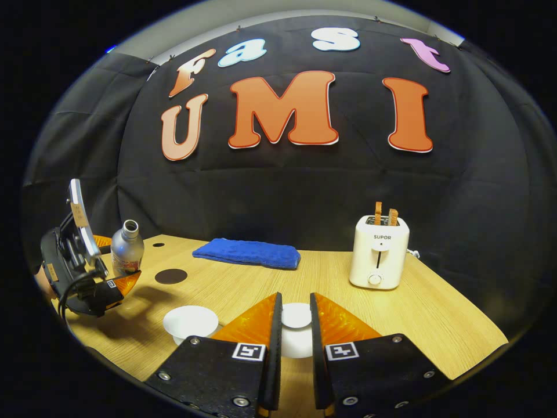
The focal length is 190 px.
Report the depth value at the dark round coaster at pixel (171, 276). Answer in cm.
43.4
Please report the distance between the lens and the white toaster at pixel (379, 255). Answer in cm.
33.4
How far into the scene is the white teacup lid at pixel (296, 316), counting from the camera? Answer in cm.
11.2
